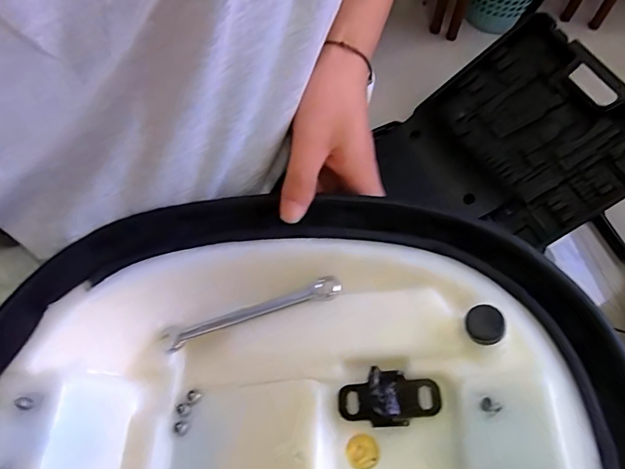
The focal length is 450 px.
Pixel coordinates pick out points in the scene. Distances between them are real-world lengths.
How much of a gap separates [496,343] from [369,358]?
0.259 ft

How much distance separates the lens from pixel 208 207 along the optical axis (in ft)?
1.038

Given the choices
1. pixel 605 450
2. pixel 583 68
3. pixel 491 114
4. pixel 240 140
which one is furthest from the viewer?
pixel 491 114

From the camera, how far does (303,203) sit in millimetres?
294

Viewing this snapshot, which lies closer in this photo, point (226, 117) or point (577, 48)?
point (226, 117)

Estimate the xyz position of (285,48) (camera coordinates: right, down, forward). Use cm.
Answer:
(-1.6, -10.5, 25.8)

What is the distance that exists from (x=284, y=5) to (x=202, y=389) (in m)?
0.247

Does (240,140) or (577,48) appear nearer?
(240,140)

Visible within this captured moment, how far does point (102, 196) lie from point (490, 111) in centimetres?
89.3

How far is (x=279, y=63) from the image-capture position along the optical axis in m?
0.263

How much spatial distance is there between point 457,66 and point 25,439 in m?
1.314

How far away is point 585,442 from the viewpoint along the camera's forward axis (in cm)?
23.3

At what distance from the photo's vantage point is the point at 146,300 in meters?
0.319

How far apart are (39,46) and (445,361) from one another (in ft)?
0.868

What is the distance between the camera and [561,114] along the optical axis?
892mm

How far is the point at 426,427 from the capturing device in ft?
0.845

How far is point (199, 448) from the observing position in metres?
0.294

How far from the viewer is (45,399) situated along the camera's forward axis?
0.897 ft

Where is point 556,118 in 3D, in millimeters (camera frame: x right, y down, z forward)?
(479, -227, 898)

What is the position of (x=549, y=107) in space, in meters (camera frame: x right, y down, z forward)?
(0.474, -0.254, 0.913)

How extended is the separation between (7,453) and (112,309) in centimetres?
10.1

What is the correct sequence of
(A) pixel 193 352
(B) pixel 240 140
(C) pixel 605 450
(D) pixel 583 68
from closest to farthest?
(C) pixel 605 450 < (B) pixel 240 140 < (A) pixel 193 352 < (D) pixel 583 68
